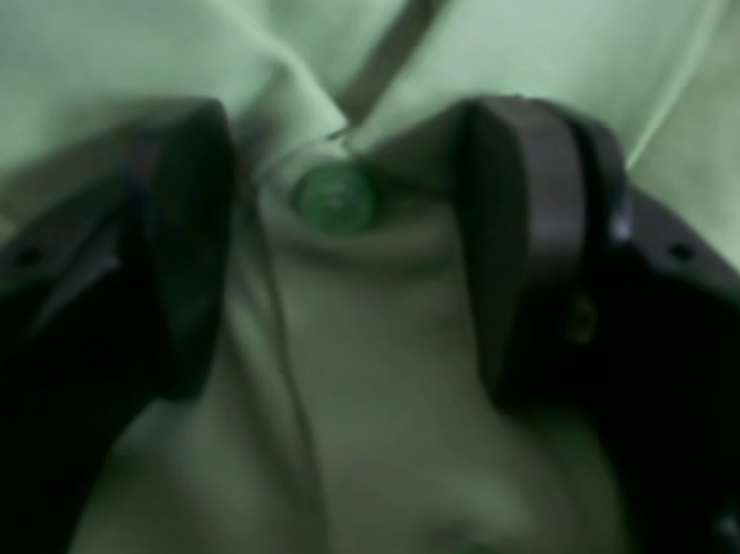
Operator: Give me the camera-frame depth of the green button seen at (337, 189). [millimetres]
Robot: The camera is 111mm from the green button seen at (337, 189).
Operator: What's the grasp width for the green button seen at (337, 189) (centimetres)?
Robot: 1.3cm, roughly.
